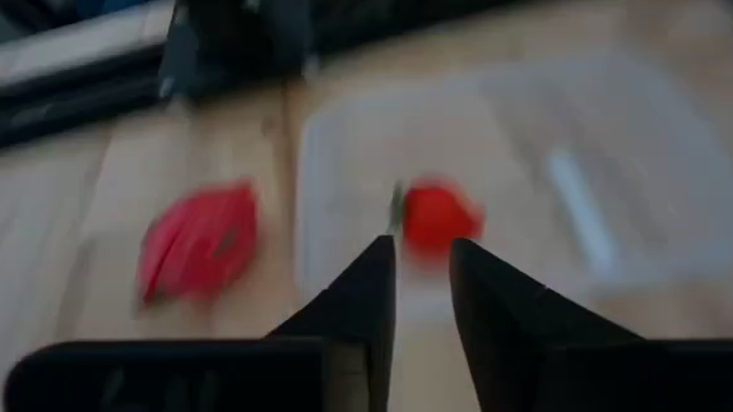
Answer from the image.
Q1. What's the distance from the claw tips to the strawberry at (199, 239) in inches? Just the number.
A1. 5.3

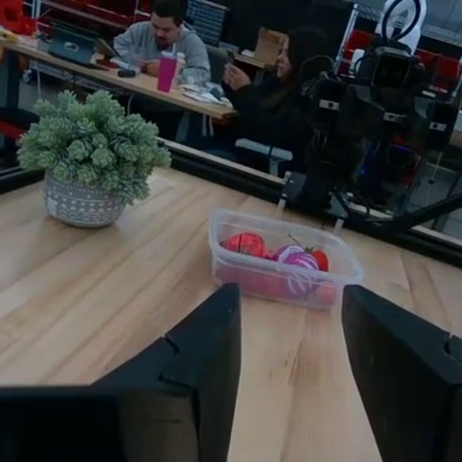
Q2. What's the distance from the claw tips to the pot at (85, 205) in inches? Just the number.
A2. 15.6

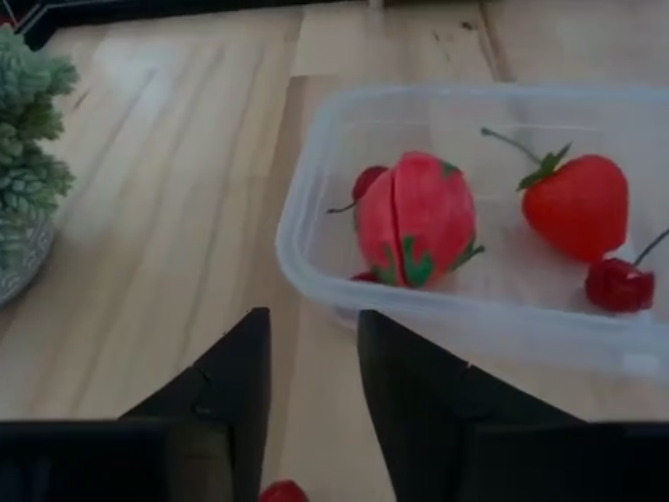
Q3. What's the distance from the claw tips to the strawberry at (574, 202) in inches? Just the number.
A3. 5.6

